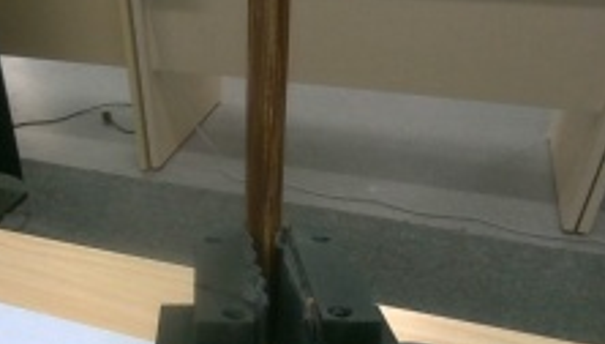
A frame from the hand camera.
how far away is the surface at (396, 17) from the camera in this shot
57.8in
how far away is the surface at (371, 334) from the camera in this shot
2.9in
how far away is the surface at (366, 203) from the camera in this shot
68.6in
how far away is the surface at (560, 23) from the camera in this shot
55.6in
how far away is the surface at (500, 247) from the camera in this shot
62.4in
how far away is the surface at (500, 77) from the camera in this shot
59.1in
